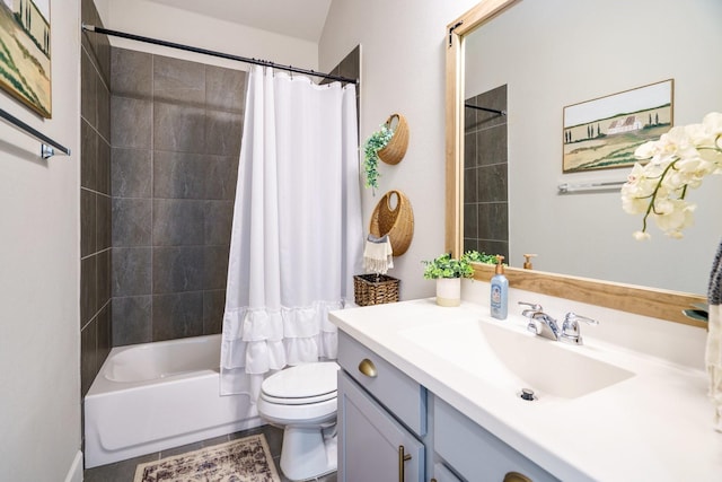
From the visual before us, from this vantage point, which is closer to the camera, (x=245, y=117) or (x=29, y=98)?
(x=29, y=98)

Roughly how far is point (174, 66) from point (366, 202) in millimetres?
1723

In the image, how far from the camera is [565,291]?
1.01m

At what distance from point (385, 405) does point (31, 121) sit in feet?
4.45

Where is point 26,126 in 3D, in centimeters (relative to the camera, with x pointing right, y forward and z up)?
(-84, 87, 29)

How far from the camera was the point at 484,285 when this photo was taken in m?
1.30

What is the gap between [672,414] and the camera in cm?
59

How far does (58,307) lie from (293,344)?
1.04 metres

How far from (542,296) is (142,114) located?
8.63ft

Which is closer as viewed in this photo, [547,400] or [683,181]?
[683,181]

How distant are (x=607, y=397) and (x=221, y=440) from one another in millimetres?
1967

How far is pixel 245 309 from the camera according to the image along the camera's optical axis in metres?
1.88

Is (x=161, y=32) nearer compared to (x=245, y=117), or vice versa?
(x=245, y=117)

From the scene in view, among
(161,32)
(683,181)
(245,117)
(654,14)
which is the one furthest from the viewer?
(161,32)

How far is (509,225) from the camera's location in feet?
4.05

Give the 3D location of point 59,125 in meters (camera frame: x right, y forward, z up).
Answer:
(-1.15, 1.31, 0.44)

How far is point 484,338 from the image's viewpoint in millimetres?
1105

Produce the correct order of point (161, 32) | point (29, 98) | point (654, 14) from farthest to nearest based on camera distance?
point (161, 32), point (29, 98), point (654, 14)

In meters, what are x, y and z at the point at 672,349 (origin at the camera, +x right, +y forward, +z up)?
(0.71, 0.79, -0.25)

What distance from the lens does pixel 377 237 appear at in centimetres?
187

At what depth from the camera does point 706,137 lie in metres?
0.60

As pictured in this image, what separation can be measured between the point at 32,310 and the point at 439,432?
1249mm

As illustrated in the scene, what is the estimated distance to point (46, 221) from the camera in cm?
120
